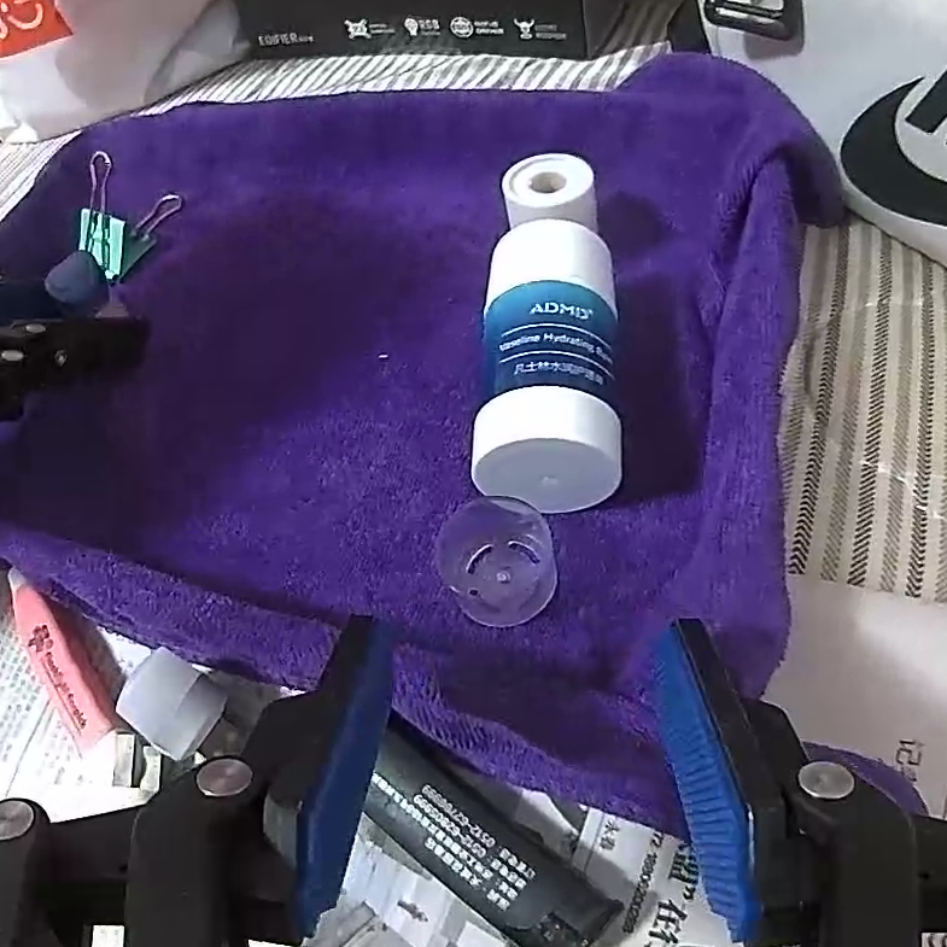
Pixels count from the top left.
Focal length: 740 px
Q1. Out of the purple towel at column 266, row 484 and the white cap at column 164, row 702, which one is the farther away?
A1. For the purple towel at column 266, row 484 versus the white cap at column 164, row 702, the deeper object is the purple towel.

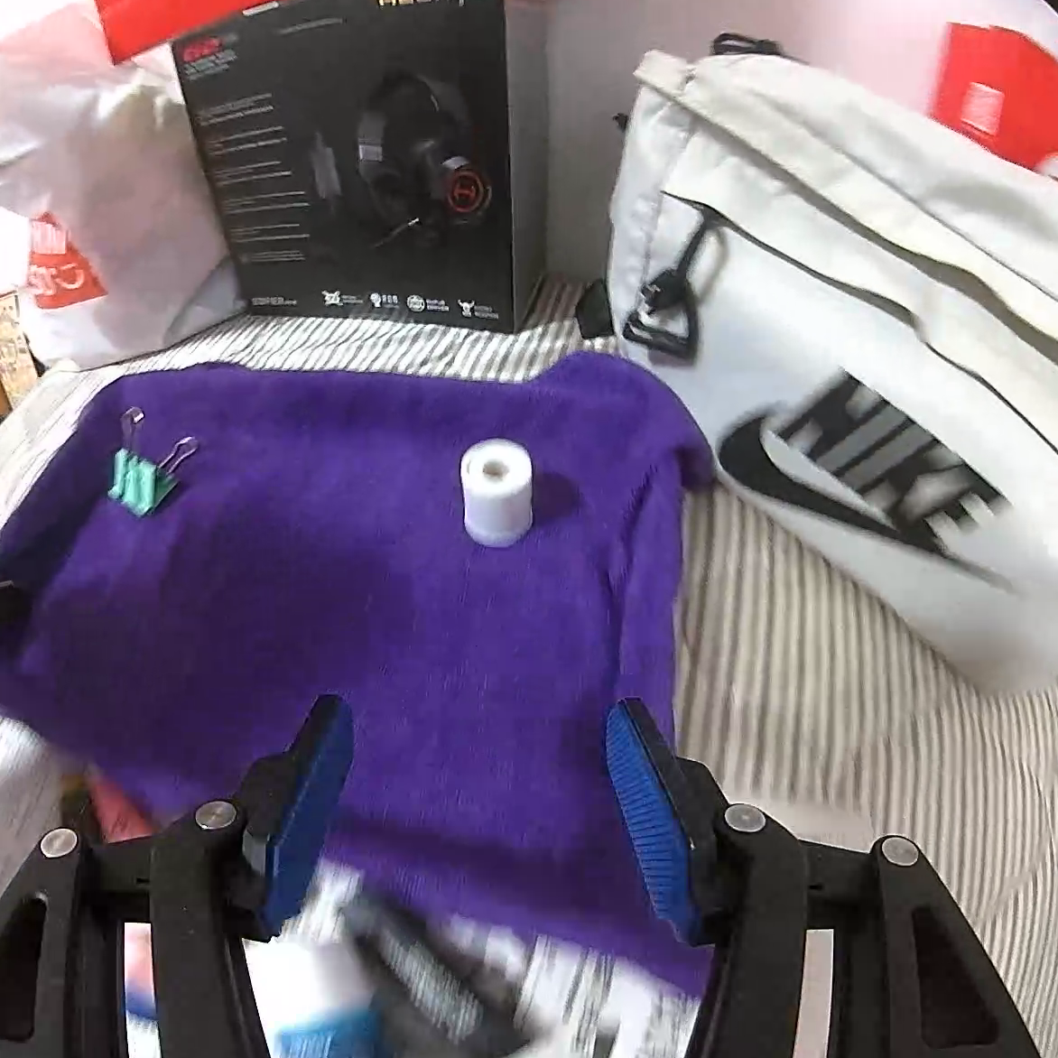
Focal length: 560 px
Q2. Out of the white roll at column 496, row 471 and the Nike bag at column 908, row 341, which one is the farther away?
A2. For the white roll at column 496, row 471 versus the Nike bag at column 908, row 341, the deeper object is the white roll.

